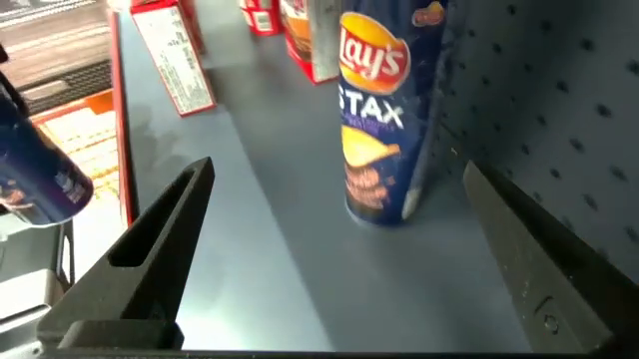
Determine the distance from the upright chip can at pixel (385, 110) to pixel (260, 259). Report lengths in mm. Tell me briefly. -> The straight-line distance between the upright chip can at pixel (385, 110) and pixel (260, 259) is 180 mm.
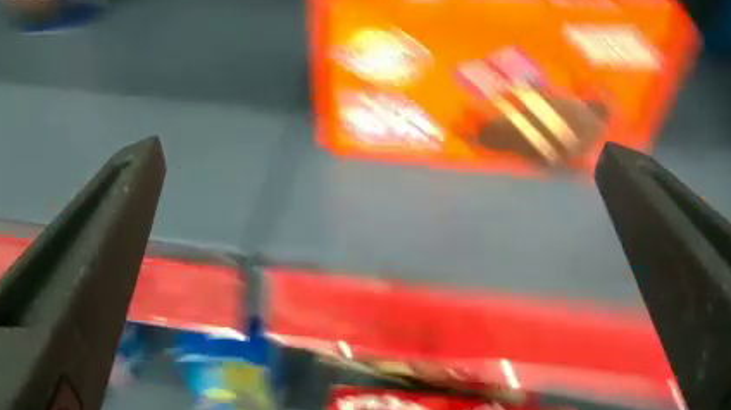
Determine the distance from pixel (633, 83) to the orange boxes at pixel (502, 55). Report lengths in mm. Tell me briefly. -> The straight-line distance between pixel (633, 83) and the orange boxes at pixel (502, 55) is 69 mm.
